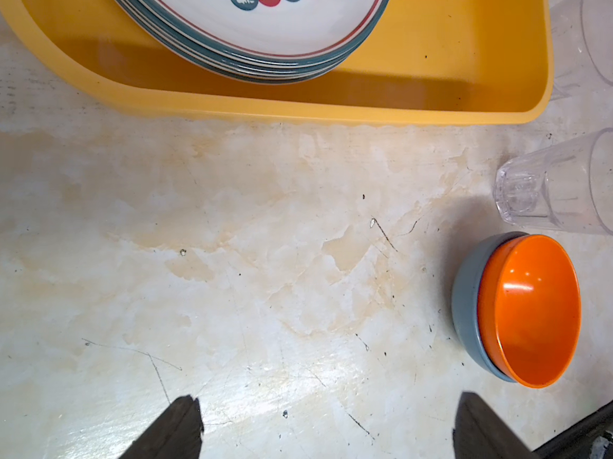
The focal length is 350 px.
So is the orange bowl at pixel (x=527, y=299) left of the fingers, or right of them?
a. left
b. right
b
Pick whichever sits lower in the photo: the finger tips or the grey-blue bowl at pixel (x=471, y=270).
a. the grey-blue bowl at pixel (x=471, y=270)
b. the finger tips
b
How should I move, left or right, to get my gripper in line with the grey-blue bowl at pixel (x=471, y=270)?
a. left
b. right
b
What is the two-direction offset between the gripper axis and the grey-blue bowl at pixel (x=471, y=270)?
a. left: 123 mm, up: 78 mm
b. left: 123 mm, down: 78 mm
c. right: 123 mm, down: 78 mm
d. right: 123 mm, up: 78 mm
c
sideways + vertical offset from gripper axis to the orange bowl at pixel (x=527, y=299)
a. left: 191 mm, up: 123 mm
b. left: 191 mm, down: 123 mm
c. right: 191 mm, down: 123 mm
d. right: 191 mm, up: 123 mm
c
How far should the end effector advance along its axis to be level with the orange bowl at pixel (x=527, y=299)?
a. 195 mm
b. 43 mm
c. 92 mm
a
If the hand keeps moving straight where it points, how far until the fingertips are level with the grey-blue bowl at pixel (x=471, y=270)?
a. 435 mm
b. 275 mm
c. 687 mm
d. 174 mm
d
